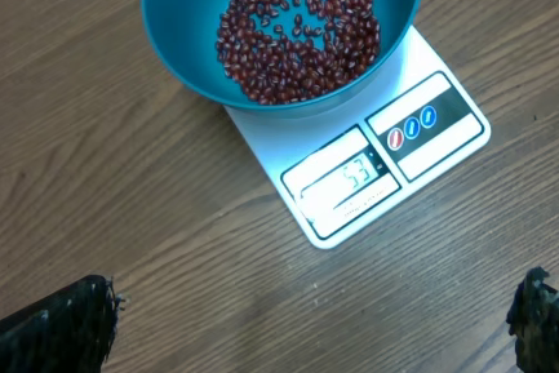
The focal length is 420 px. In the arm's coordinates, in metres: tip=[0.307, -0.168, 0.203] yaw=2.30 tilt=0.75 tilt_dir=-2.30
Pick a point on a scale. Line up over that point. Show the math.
Scale: pixel (347, 158)
Spot straight below the gripper: (346, 285)
Error right in the picture ≈ 0.002 m
Error up in the picture ≈ 0.087 m
Picture right, in the arm's axes = (cos(yaw), sin(yaw)) = (cos(2.30), sin(2.30)) = (-0.666, 0.746)
Picture up, in the arm's axes = (-sin(yaw), cos(yaw)) = (-0.746, -0.666)
Move = error right × picture right + error up × picture up = 0.002 × (-0.666, 0.746) + 0.087 × (-0.746, -0.666) = (-0.066, -0.056) m
Goal = tip + move = (0.307, -0.168) + (-0.066, -0.056) = (0.241, -0.224) m
Length of the move = √((-0.066)² + (-0.056)²) = 0.087 m
Lined up before the move (within 0.02 m)? 0.087 ≥ 0.02, so no
